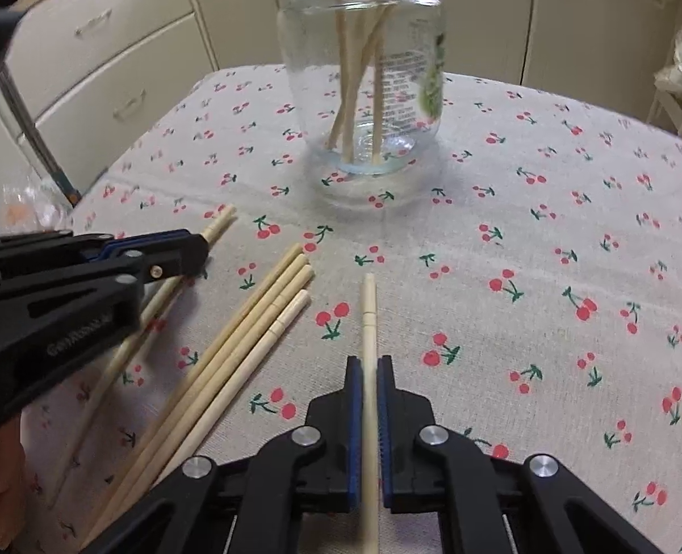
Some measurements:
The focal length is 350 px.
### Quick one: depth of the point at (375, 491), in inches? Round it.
The camera is 4 inches from the point at (375, 491).

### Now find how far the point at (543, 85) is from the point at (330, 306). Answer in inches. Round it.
I get 36 inches.

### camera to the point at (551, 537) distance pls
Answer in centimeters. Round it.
Approximately 4 centimeters.

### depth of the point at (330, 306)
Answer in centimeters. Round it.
The camera is 15 centimeters from the point at (330, 306).

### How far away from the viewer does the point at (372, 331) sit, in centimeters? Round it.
It's roughly 13 centimeters from the lens.

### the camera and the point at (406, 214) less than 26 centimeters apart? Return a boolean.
True

